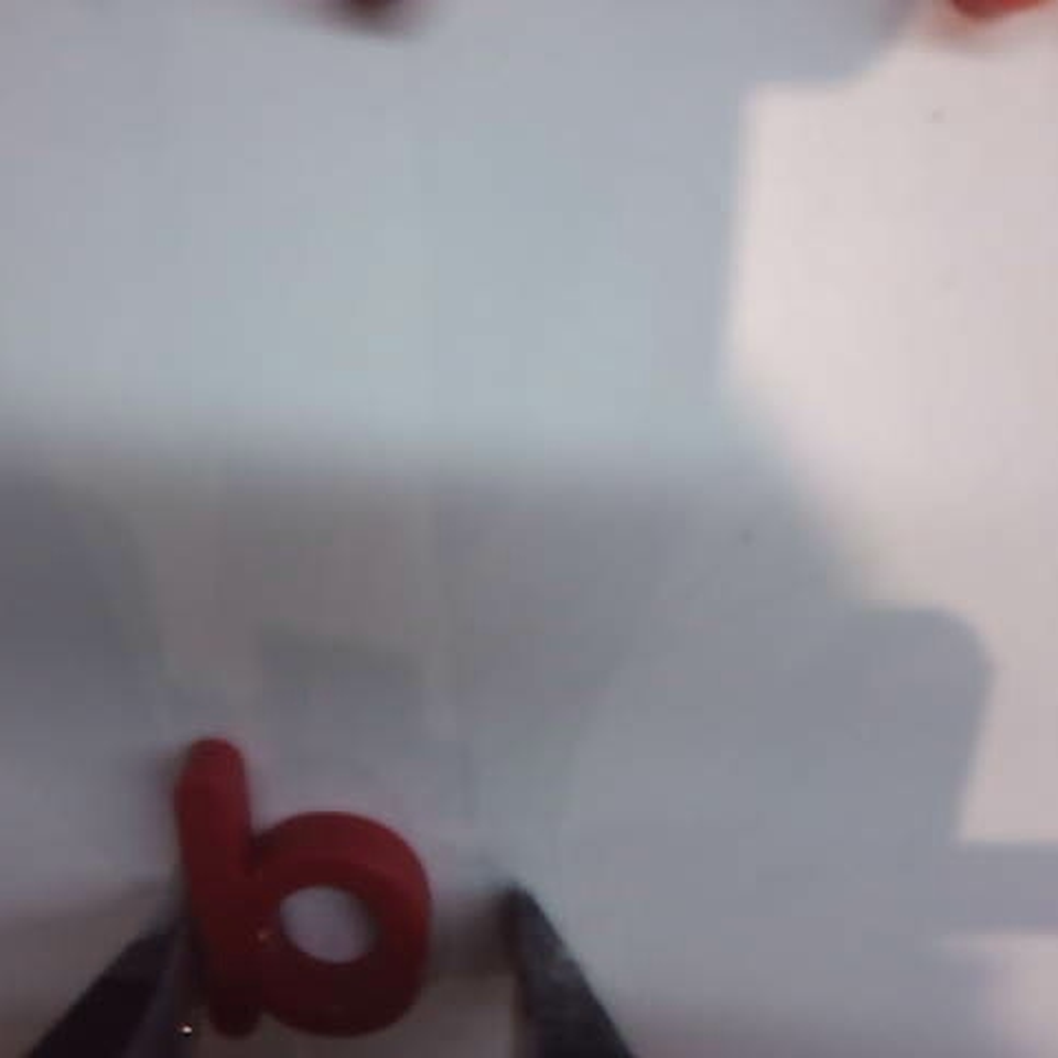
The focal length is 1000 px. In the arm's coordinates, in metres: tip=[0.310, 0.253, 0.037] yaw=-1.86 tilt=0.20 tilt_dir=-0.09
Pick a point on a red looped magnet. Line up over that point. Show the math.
Red looped magnet: pixel (294, 907)
Going straight down, the gripper lands at: (357, 915)
Offset right in the picture ≈ -0.006 m
Offset up in the picture ≈ 0.001 m
Picture right, in the arm's axes = (cos(yaw), sin(yaw)) = (cos(-1.86), sin(-1.86)) = (-0.285, -0.958)
Picture up, in the arm's axes = (-sin(yaw), cos(yaw)) = (0.958, -0.285)
Move = offset right × picture right + offset up × picture up = -0.006 × (-0.285, -0.958) + 0.001 × (0.958, -0.285) = (0.003, 0.005) m
New position = tip + move = (0.310, 0.253) + (0.003, 0.005) = (0.313, 0.258) m
Length of the move = √(0.003² + 0.005²) = 0.006 m
Lined up already (within 0.02 m)? 0.006 < 0.02, so yes
